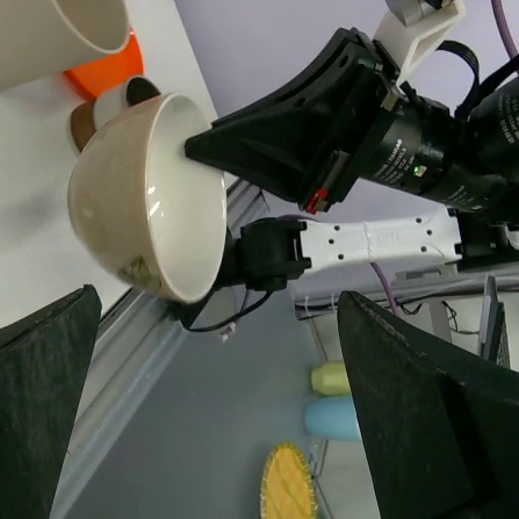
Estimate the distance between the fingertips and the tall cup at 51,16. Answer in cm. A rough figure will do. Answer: It's 26 centimetres.
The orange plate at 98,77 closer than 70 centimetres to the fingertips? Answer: Yep.
